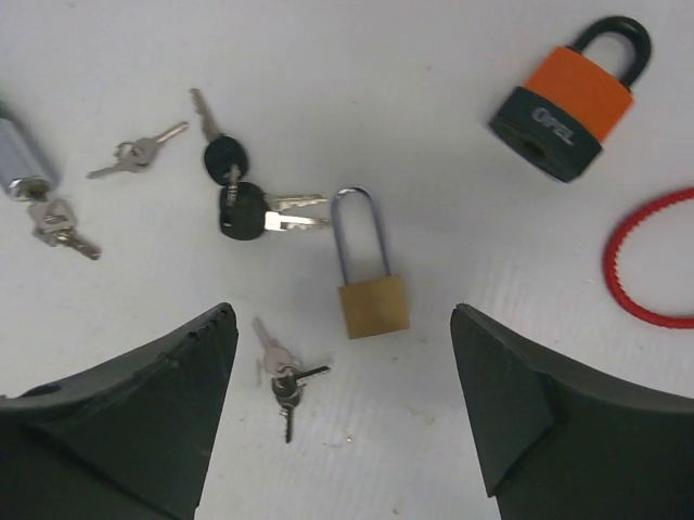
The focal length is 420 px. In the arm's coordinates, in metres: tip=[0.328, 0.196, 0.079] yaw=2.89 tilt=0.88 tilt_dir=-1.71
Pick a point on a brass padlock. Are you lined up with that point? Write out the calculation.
Brass padlock: at (374, 303)
Going straight down, the gripper lands at: (359, 300)
Gap right in the image ≈ 0.007 m
Gap up in the image ≈ -0.002 m
Image right, in the arm's axes = (cos(yaw), sin(yaw)) = (cos(2.89), sin(2.89)) = (-0.969, 0.249)
Image up, in the arm's axes = (-sin(yaw), cos(yaw)) = (-0.249, -0.969)
Move = gap right × image right + gap up × image up = 0.007 × (-0.969, 0.249) + (-0.002) × (-0.249, -0.969) = (-0.006, 0.004) m
Target = tip + move = (0.328, 0.196) + (-0.006, 0.004) = (0.322, 0.200) m
Length of the move = √((-0.006)² + 0.004²) = 0.007 m
Lined up (within 0.02 m)? 0.007 < 0.02, so yes
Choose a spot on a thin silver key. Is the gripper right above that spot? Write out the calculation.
Thin silver key: at (210, 129)
Going straight down, the gripper lands at: (359, 300)
Gap right in the image ≈ -0.079 m
Gap up in the image ≈ 0.085 m
Image right, in the arm's axes = (cos(yaw), sin(yaw)) = (cos(2.89), sin(2.89)) = (-0.969, 0.249)
Image up, in the arm's axes = (-sin(yaw), cos(yaw)) = (-0.249, -0.969)
Move = gap right × image right + gap up × image up = -0.079 × (-0.969, 0.249) + 0.085 × (-0.249, -0.969) = (0.055, -0.102) m
Target = tip + move = (0.328, 0.196) + (0.055, -0.102) = (0.383, 0.094) m
Length of the move = √(0.055² + (-0.102)²) = 0.116 m
Lined up (within 0.02 m)? 0.116 ≥ 0.02, so no
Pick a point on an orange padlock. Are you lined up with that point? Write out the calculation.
Orange padlock: at (555, 119)
Going straight down, the gripper lands at: (359, 300)
Gap right in the image ≈ 0.082 m
Gap up in the image ≈ 0.077 m
Image right, in the arm's axes = (cos(yaw), sin(yaw)) = (cos(2.89), sin(2.89)) = (-0.969, 0.249)
Image up, in the arm's axes = (-sin(yaw), cos(yaw)) = (-0.249, -0.969)
Move = gap right × image right + gap up × image up = 0.082 × (-0.969, 0.249) + 0.077 × (-0.249, -0.969) = (-0.099, -0.054) m
Target = tip + move = (0.328, 0.196) + (-0.099, -0.054) = (0.229, 0.142) m
Length of the move = √((-0.099)² + (-0.054)²) = 0.113 m
Lined up (within 0.02 m)? 0.113 ≥ 0.02, so no
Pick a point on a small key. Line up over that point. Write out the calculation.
Small key: at (252, 217)
Going straight down, the gripper lands at: (359, 300)
Gap right in the image ≈ -0.052 m
Gap up in the image ≈ 0.039 m
Image right, in the arm's axes = (cos(yaw), sin(yaw)) = (cos(2.89), sin(2.89)) = (-0.969, 0.249)
Image up, in the arm's axes = (-sin(yaw), cos(yaw)) = (-0.249, -0.969)
Move = gap right × image right + gap up × image up = -0.052 × (-0.969, 0.249) + 0.039 × (-0.249, -0.969) = (0.041, -0.051) m
Target = tip + move = (0.328, 0.196) + (0.041, -0.051) = (0.369, 0.145) m
Length of the move = √(0.041² + (-0.051)²) = 0.065 m
Already lined up (within 0.02 m)? 0.065 ≥ 0.02, so no
